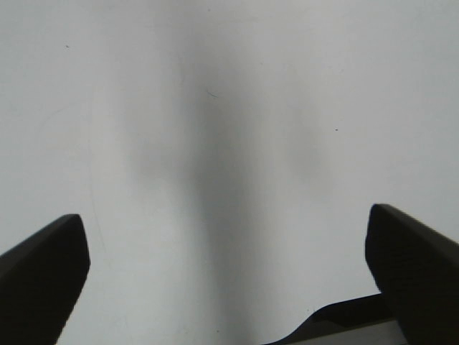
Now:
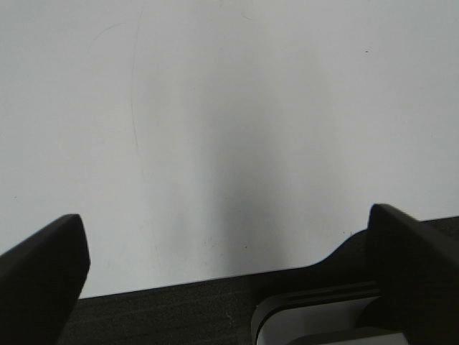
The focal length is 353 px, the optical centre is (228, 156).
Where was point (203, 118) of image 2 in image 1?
[170, 209]
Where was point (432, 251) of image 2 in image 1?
on the gripper
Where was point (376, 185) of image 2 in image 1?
[339, 263]
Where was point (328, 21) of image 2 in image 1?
[298, 97]
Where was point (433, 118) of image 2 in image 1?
[396, 196]
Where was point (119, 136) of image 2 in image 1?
hidden
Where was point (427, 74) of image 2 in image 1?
[393, 151]
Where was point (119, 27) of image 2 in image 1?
[70, 112]
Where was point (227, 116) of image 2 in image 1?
[196, 205]
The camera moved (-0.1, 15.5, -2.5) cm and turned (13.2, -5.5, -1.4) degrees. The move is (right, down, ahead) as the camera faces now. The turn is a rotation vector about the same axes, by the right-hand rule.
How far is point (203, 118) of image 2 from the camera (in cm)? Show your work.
In image 1: (170, 209)
Lens distortion: small
Corrected for the turn = (170, 209) rotated by (-13.2, 5.5, 1.4) degrees = (200, 294)
Shift in y = 294 − 118 = 176 px
Pixels from centre = 294 − 156 = 138 px
Depth = (focal length × move down − pixels from centre × move ahead) ÷ shift = (353 × 15.5 − 138 × (-2.5)) ÷ 176 = (5471.5 − (-345)) ÷ 176 = 5816.5 ÷ 176 = 33.0 cm
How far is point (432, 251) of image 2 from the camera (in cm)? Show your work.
In image 1: it moves with the camera, so can't triangulate
Estimated depth ≈ 8.8 cm
